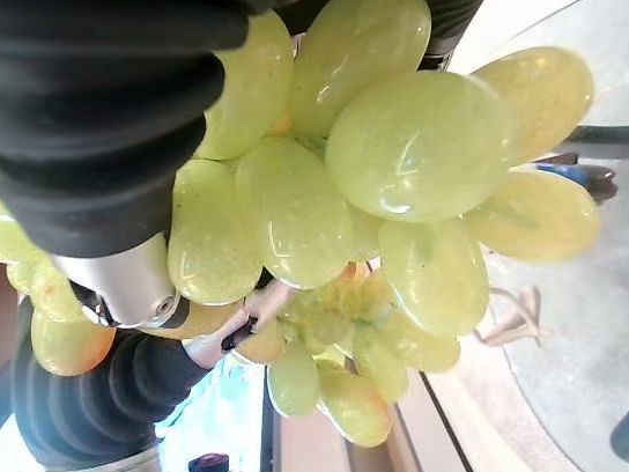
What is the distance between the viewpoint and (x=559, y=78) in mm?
72

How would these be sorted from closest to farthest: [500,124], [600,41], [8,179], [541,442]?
[8,179]
[500,124]
[600,41]
[541,442]

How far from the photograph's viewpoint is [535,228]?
0.281ft

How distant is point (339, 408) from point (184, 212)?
0.384 feet

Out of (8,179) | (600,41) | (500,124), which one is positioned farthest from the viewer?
(600,41)

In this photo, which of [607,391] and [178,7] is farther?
[607,391]

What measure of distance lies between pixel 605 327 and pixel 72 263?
1016mm

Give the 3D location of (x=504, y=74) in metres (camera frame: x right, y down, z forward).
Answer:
(0.037, -0.031, 0.072)

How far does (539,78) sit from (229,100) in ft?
0.200

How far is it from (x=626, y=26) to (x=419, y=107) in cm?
95.8

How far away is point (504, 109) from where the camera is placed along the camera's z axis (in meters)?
0.068

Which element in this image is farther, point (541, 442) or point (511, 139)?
point (541, 442)

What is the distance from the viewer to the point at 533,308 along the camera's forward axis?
2.375ft

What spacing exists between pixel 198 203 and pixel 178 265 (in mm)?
14

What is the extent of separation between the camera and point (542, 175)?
0.283 feet

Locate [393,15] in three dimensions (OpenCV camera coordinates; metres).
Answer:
(0.016, -0.044, 0.075)

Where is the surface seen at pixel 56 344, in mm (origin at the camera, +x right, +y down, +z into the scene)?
(-74, 31, 105)

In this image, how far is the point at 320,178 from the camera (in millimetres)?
81

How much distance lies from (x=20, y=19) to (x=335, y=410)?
0.515ft

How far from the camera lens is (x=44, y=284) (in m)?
0.098

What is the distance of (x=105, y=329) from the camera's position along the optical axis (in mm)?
108

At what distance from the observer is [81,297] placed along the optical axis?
7.4 cm

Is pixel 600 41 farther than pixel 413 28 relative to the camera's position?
Yes
